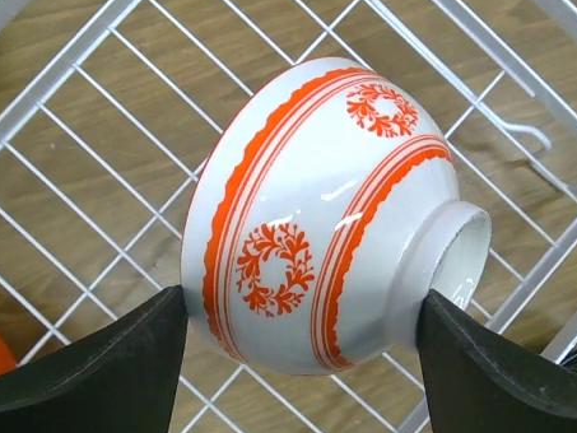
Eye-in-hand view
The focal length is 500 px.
* **depth to the surface at (x=380, y=166) (inches):** 5
* **camera range to the surface at (x=243, y=256) (inches):** 5
* **farther from viewpoint the surface at (x=251, y=178) vs the surface at (x=505, y=108):** surface at (x=505, y=108)
* **the surface at (x=172, y=431) z-depth (inches):** 12
* **depth to the surface at (x=46, y=51) (inches):** 12
* **the surface at (x=243, y=256) / the surface at (x=46, y=51) distance (inches):** 10
* **the surface at (x=505, y=108) to the surface at (x=186, y=362) dist (inches):** 10
